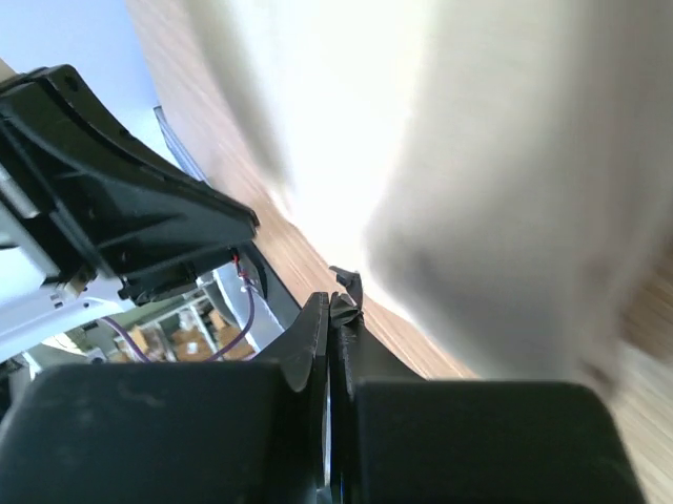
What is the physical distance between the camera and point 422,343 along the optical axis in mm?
221

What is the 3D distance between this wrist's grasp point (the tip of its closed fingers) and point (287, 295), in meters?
0.310

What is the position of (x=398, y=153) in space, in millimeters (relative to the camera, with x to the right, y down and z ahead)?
(24, -39, 162)

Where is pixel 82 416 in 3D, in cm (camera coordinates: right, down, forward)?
(-2.0, 1.3, 3.2)

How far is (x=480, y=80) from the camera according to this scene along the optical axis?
0.115 metres

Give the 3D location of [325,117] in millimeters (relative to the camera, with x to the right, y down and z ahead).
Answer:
(-6, -66, 201)

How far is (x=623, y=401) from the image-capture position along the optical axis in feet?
0.399

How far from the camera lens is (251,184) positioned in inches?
14.80

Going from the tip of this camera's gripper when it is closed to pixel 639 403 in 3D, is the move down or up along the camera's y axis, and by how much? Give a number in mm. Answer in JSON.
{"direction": "down", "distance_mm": 26}

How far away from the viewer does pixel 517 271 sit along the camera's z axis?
0.135 meters

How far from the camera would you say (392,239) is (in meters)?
0.198

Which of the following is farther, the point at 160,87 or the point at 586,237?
the point at 160,87

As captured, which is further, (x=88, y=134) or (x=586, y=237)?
(x=88, y=134)

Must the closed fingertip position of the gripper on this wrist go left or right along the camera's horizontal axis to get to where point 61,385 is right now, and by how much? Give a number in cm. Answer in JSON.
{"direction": "left", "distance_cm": 2.0}

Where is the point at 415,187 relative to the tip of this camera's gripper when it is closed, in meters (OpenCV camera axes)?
(0.034, -0.043, 0.013)

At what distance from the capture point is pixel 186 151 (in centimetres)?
61.4

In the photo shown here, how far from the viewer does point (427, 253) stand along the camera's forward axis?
0.177m

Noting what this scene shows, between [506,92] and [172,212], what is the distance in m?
0.175

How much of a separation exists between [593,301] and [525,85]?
0.205 ft

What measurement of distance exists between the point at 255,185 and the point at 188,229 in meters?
0.150

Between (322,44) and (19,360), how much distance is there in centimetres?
72.6

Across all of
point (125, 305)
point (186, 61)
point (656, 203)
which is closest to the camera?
point (656, 203)

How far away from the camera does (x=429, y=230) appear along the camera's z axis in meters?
0.168

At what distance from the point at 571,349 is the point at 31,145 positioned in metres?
0.231

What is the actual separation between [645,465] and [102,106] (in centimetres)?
27.4

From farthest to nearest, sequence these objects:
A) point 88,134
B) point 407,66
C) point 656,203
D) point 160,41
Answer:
point 160,41 > point 88,134 > point 407,66 > point 656,203
